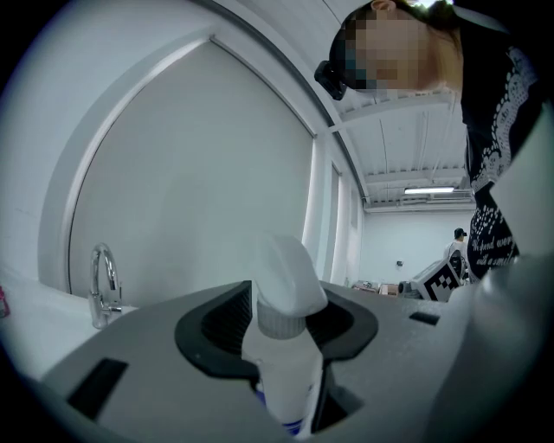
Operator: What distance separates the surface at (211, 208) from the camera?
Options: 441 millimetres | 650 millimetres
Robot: 650 millimetres
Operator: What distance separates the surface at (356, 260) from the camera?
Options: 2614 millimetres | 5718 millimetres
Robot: 2614 millimetres
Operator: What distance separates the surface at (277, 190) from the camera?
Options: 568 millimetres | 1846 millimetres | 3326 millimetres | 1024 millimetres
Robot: 1024 millimetres
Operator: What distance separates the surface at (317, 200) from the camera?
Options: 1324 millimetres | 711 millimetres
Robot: 1324 millimetres
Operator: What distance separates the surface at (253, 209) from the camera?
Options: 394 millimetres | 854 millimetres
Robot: 854 millimetres
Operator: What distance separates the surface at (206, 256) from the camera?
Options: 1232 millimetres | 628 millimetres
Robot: 628 millimetres
